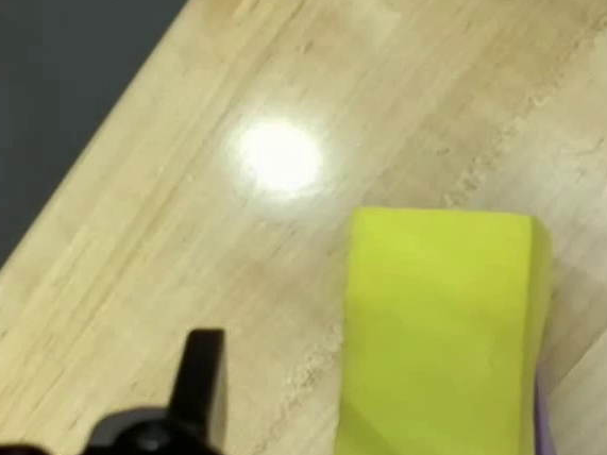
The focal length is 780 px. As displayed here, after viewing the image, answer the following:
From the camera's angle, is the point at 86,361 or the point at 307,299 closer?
the point at 307,299

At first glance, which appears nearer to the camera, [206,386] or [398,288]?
[206,386]

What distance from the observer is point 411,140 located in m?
0.247

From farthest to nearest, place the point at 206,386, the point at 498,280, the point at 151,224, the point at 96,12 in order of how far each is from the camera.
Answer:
the point at 96,12
the point at 151,224
the point at 498,280
the point at 206,386

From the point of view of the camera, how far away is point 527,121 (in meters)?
0.234

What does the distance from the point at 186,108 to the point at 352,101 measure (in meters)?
0.063

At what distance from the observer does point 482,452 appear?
0.493 ft

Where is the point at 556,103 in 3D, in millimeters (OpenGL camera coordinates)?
(74, 36, -232)

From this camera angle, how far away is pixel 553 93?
23.3cm

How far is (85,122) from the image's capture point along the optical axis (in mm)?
1614

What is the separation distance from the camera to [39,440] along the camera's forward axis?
0.928 ft

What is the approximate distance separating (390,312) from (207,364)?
43mm

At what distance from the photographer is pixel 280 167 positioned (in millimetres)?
263

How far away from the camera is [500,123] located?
0.237 metres

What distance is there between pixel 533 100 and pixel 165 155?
0.418 feet

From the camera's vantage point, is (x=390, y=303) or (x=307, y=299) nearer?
(x=390, y=303)

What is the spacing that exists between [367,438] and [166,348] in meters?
0.127

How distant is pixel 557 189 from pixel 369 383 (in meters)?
0.101

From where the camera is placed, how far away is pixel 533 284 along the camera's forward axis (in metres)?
0.161

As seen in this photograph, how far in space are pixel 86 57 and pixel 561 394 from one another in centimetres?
156.5

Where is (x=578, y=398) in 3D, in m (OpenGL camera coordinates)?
(0.077, -0.048, -0.216)

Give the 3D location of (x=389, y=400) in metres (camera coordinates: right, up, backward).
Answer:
(0.018, -0.035, -0.157)

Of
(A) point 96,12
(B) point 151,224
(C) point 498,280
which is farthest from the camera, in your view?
(A) point 96,12
